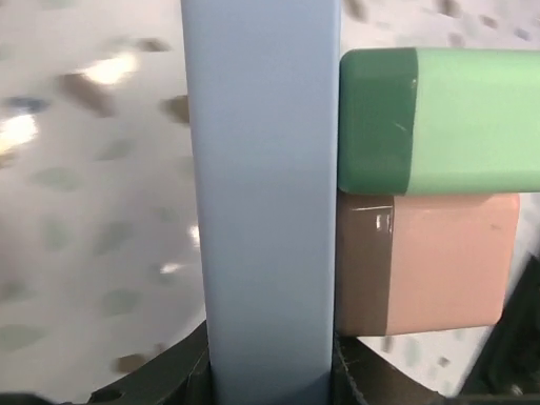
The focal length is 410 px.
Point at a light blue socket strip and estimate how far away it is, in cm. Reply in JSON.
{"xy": [260, 44], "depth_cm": 6.6}
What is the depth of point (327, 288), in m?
0.082
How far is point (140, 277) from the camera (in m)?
0.172
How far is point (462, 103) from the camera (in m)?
0.072
